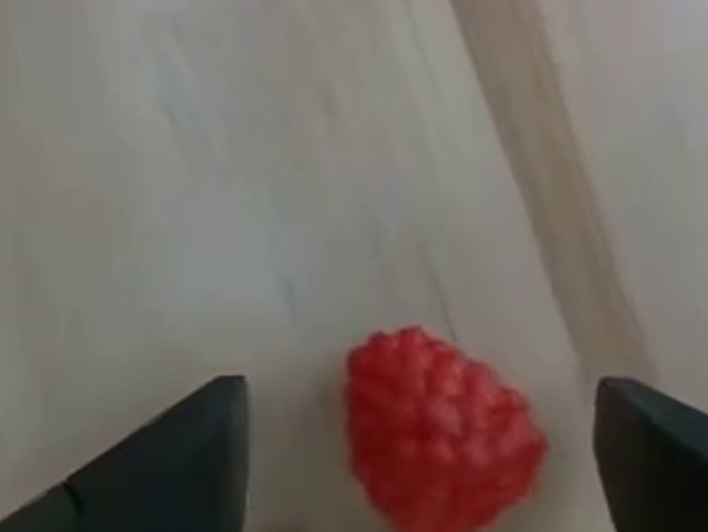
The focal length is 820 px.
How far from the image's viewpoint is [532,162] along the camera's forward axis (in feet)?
0.39

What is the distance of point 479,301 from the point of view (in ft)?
0.38

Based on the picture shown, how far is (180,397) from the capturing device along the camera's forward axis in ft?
0.37

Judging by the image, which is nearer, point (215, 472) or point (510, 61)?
point (215, 472)

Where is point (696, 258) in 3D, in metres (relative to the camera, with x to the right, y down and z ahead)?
(0.049, -0.001, 0.117)

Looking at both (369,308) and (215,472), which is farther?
(369,308)

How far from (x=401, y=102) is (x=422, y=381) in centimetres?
4.1

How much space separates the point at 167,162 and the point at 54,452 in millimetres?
43

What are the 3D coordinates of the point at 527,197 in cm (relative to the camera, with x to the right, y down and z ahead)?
(2.5, -1.0, 11.7)

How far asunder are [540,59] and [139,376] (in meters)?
0.07

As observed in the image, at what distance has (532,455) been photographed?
4.08 inches

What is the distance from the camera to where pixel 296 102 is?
0.12m

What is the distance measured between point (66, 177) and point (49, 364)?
0.086 ft

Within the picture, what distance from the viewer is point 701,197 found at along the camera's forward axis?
0.387 ft

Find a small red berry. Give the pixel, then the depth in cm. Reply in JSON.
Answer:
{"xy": [442, 434], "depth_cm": 10.2}

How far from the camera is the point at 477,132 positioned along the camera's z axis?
118 millimetres

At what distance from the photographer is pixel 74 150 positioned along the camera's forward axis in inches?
4.60
